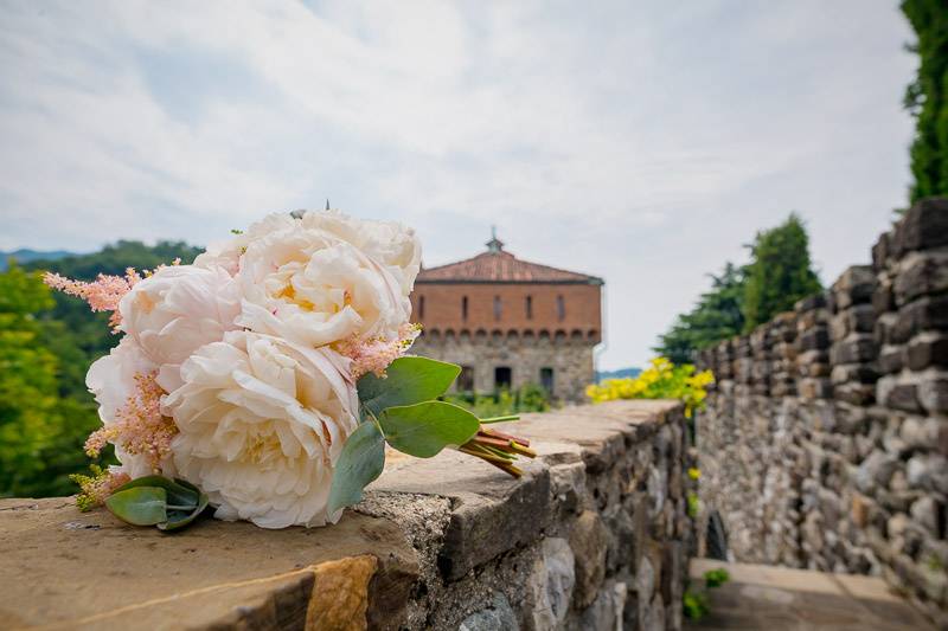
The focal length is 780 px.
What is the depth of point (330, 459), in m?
0.55
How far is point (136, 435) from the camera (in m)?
0.56
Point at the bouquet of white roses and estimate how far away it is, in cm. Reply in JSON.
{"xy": [269, 378], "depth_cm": 53.5}
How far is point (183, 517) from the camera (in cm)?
56.7
